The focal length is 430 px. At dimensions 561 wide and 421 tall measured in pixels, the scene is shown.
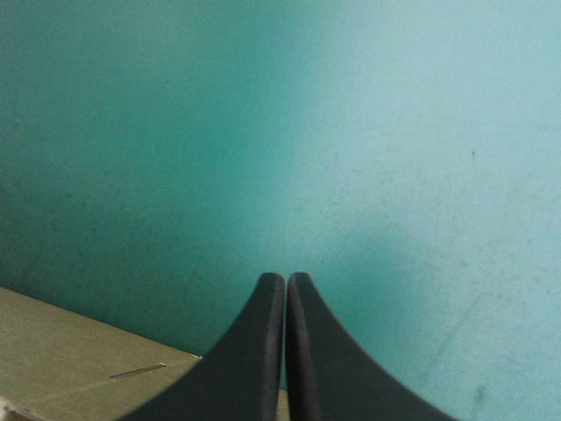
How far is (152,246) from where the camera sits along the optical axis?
31.0 cm

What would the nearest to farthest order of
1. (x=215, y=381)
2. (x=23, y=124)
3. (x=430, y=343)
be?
1. (x=215, y=381)
2. (x=430, y=343)
3. (x=23, y=124)

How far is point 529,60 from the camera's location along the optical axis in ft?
0.897

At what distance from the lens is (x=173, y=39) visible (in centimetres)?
32.8

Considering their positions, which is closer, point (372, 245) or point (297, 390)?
point (297, 390)

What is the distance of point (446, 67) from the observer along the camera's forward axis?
28.4 cm

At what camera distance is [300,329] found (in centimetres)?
8.9

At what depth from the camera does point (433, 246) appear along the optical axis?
0.888ft

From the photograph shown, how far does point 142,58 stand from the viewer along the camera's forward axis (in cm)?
33.2

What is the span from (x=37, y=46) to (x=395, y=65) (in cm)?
28.4

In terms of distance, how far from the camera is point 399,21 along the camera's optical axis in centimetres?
29.5

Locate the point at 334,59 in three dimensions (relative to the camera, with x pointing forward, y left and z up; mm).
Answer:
(301, -38, 91)

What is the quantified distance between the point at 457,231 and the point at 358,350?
8.28 inches

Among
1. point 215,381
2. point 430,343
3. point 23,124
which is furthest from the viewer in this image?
point 23,124

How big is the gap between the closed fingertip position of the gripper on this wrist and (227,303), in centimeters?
18.1

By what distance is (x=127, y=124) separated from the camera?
32.8cm

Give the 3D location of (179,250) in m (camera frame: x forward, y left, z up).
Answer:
(0.306, 0.071, -0.042)

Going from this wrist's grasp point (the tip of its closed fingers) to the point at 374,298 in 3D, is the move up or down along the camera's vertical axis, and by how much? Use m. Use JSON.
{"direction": "down", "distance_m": 0.036}

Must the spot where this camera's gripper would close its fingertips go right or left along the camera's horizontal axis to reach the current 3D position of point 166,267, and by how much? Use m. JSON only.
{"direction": "left", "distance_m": 0.080}

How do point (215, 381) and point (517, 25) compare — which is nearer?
point (215, 381)

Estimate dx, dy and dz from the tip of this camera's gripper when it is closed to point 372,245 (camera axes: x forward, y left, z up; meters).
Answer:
(0.156, -0.058, -0.003)

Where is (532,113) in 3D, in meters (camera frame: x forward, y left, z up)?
(0.269, -0.156, 0.047)

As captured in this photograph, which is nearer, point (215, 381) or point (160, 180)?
point (215, 381)

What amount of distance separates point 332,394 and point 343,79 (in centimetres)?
25.7

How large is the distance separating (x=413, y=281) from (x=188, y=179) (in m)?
0.167

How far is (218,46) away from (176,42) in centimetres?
3.4

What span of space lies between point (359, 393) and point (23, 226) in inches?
13.33
